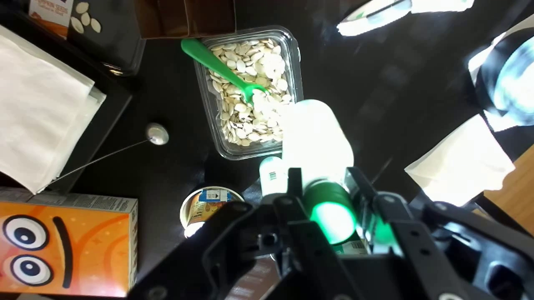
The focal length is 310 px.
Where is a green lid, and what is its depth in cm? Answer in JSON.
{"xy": [327, 204], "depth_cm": 14.1}
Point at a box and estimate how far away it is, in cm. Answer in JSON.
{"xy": [69, 232], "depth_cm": 53.0}
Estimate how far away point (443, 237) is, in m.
0.117
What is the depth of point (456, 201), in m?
0.628
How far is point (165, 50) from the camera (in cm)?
46.3
